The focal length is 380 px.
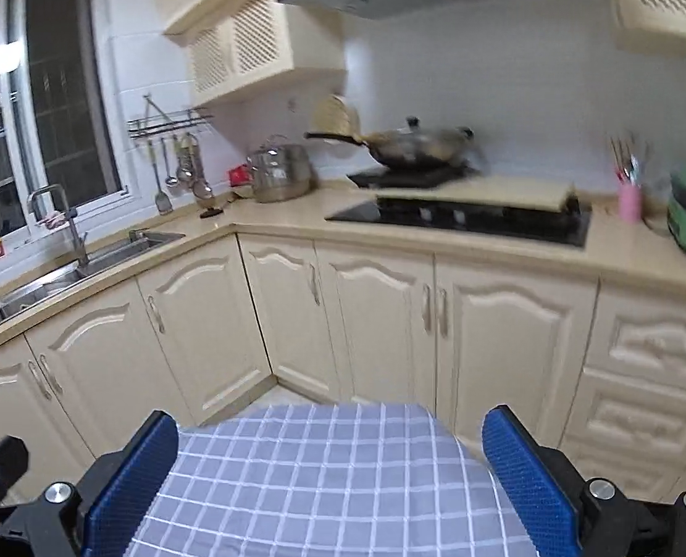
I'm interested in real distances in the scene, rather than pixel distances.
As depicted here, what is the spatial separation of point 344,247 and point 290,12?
3.125 feet

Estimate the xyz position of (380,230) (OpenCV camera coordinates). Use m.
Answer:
(0.100, -0.129, 1.009)

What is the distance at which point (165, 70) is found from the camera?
156.5cm

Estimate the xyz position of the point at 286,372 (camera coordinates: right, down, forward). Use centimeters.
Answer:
(-24.3, 40.2, 159.1)

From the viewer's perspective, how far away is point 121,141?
4.955 ft

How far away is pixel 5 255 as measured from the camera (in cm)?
114.6

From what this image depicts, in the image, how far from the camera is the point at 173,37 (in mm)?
1545

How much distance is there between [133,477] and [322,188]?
1772 mm

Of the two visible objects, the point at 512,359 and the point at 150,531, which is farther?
the point at 512,359

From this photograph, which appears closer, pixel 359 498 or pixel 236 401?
pixel 359 498

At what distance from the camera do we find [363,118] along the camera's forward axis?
4.986 ft

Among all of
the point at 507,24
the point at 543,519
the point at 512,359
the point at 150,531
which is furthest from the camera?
the point at 507,24

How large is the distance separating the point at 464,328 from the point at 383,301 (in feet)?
0.831

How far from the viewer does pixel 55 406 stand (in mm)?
913

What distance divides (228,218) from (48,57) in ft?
4.097

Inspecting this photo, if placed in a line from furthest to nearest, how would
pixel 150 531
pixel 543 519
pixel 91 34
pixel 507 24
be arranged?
pixel 91 34 → pixel 507 24 → pixel 150 531 → pixel 543 519

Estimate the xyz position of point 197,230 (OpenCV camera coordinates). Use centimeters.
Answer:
(-55.4, -19.2, 138.6)

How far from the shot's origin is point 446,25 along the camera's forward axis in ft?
3.702

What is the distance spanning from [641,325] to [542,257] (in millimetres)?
273

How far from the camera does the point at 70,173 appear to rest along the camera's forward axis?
1.393 m

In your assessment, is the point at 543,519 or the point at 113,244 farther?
the point at 113,244

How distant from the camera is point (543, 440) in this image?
889 mm

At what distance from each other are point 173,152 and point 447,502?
1880mm
